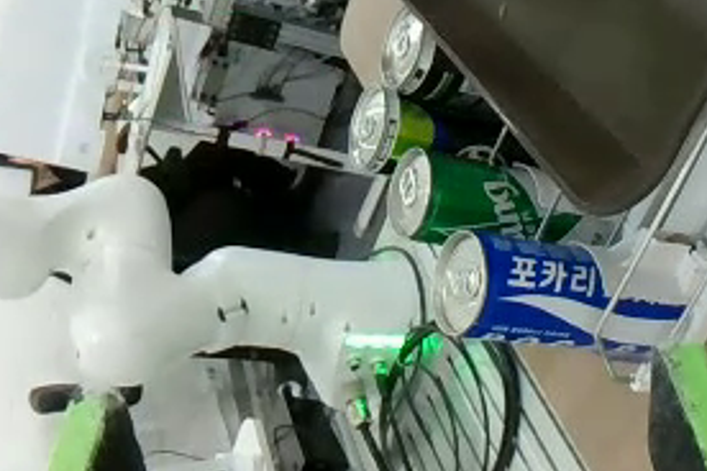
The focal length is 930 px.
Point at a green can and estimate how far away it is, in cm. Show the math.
Location: (444, 195)
Endpoints: (389, 190), (576, 223)
Size in the image = √((576 − 389)² + (223 − 190)²) = 190 px
Physical size ≈ 10.9 cm
Depth = focal length × physical size / size in the image = 930 × 10.9 / 190 = 53.4 cm
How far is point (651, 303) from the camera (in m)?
0.471
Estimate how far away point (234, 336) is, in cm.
96.5
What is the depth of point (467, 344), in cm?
97.0
